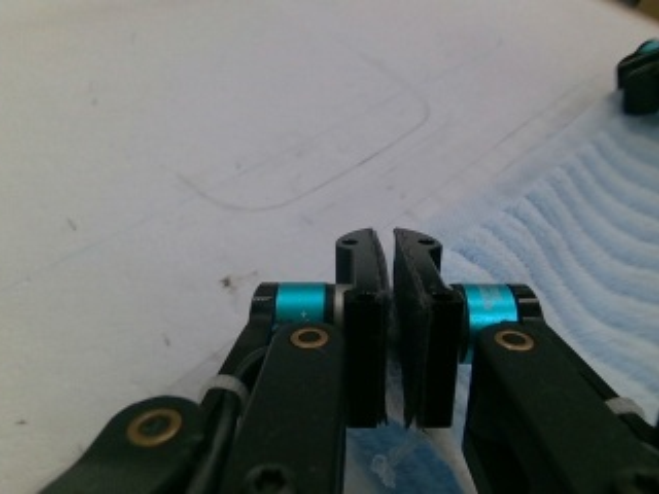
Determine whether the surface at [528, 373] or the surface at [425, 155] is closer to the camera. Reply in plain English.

The surface at [528, 373] sits closer.

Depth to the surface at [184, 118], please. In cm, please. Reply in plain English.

It's roughly 20.3 centimetres from the lens.

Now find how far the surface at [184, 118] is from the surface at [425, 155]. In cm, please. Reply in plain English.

roughly 11.5 centimetres

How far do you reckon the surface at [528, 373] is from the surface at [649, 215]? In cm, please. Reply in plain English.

It comes to 20.1 centimetres.

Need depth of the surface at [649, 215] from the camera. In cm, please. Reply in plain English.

Roughly 21.3 centimetres from the viewpoint.

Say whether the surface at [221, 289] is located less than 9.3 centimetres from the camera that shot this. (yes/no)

No

